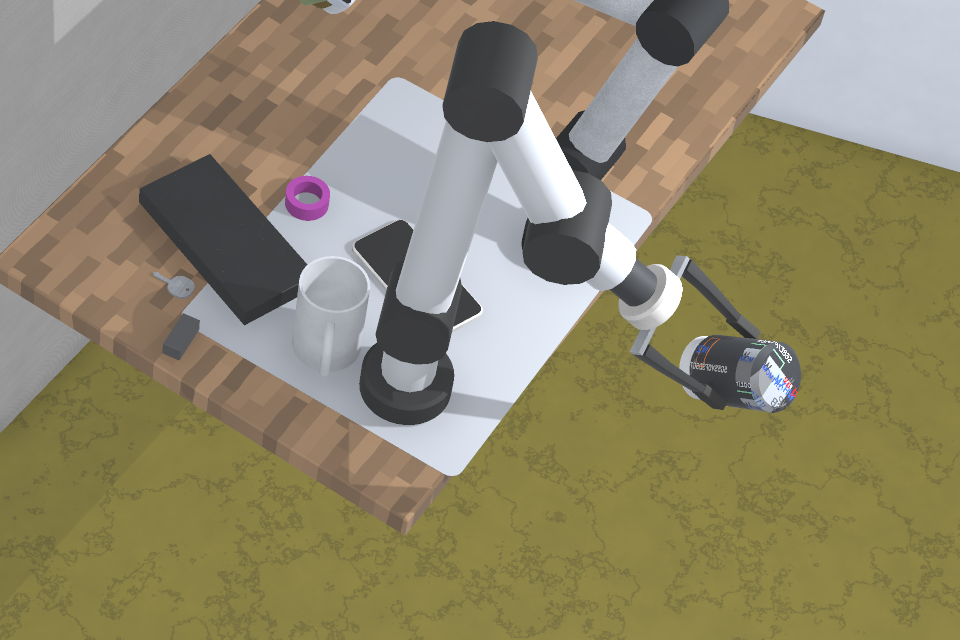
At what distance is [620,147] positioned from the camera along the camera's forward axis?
9.246ft

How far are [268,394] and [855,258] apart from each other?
1519 mm

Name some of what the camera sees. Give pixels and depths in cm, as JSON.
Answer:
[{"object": "mug", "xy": [330, 314], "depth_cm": 273.0}, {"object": "jar", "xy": [744, 371], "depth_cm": 263.3}]

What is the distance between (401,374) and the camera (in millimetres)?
2743

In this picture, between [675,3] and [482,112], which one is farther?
[675,3]

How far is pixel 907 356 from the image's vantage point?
3965 millimetres

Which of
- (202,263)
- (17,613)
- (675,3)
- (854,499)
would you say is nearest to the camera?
(675,3)

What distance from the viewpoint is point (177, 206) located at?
2.886m

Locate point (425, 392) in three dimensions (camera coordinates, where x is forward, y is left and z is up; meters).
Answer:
(2.768, 0.057, -0.075)

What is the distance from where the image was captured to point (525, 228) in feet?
9.584

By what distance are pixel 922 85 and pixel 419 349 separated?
1.620m

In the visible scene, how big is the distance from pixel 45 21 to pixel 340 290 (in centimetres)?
59.1

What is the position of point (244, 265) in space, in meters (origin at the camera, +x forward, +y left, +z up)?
(2.849, 0.252, 0.058)

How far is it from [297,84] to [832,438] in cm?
117.1

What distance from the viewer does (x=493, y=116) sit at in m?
2.392

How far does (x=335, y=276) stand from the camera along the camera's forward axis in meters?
2.794

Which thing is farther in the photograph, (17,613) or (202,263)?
(17,613)

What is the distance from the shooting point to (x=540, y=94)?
308.6 centimetres
